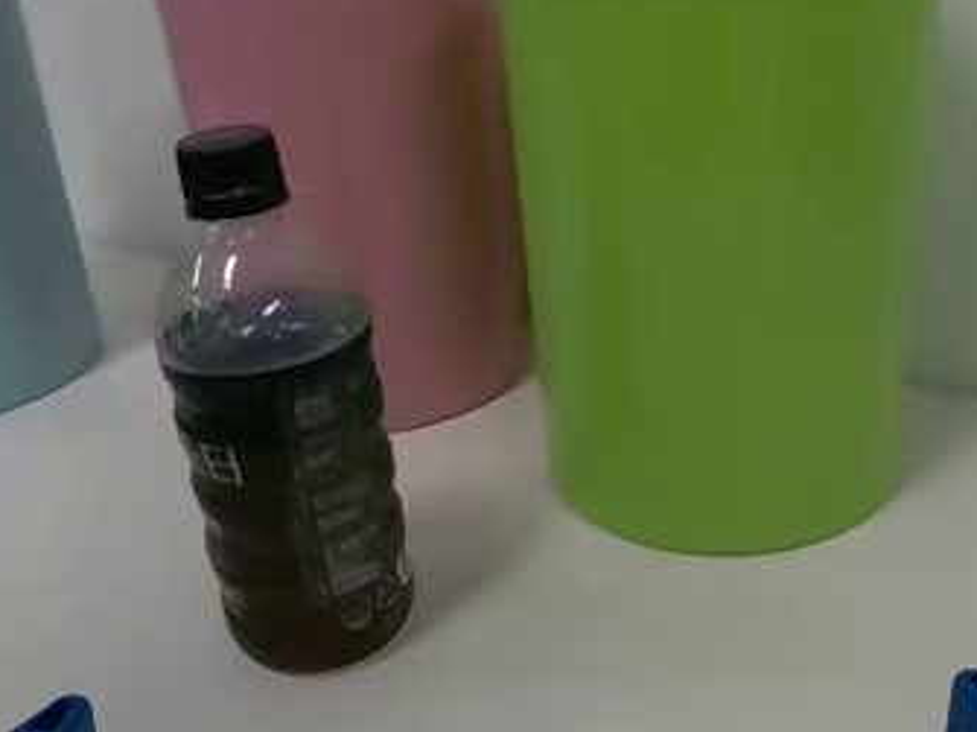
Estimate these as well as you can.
**Let's figure out how wide the PET bottle is.**
6.6 cm

**What is the longest measurement of the PET bottle?**
18.4 cm

**How far from the camera would you say the lime green bin at pixel (724, 226) is?**
37.9 cm

**Which sits further from the lens, the pink bin at pixel (360, 156) or the PET bottle?**
The pink bin

